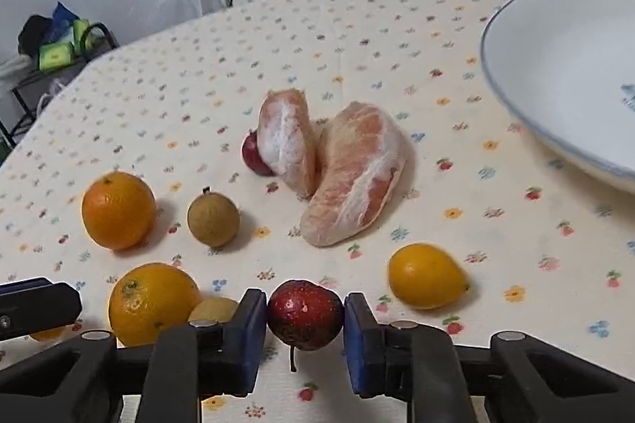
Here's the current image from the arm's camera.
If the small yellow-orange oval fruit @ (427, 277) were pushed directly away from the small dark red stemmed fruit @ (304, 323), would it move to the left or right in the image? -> right
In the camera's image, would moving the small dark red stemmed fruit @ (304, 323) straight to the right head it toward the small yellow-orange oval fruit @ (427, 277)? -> yes
